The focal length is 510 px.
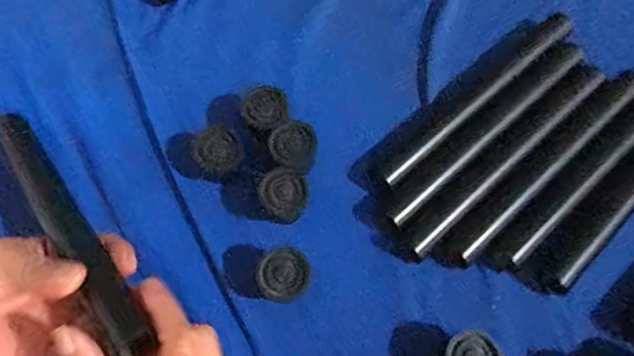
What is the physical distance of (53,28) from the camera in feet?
1.415

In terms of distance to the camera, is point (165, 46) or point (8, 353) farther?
point (165, 46)

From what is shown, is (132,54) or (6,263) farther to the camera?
(132,54)

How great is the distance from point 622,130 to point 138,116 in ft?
1.243

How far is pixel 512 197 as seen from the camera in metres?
0.375

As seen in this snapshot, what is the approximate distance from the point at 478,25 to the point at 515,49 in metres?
0.040

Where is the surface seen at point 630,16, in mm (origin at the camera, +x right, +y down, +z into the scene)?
(271, -140, 445)

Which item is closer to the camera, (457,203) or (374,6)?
(457,203)

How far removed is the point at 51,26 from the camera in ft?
1.417

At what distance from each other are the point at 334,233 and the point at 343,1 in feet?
0.697

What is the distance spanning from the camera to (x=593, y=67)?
41.9cm

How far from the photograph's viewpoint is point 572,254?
0.362 m

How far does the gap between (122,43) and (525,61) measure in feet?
1.090

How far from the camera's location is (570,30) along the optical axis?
432mm

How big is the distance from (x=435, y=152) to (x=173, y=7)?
0.253 metres

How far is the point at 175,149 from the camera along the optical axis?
0.398 metres

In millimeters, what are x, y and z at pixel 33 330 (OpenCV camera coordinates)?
(-176, 94, 318)

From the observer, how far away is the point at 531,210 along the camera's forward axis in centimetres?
37.3

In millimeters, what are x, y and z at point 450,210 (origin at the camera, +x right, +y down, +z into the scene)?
(96, 23, 372)

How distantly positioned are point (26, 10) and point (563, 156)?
1.488 ft

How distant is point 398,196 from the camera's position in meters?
0.377

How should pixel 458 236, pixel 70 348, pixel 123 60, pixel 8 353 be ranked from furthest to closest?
pixel 123 60 → pixel 458 236 → pixel 8 353 → pixel 70 348

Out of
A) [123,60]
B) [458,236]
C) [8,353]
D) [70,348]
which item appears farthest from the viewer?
[123,60]
